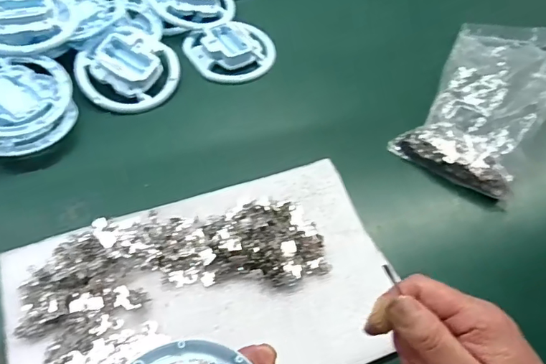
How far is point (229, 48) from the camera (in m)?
0.531
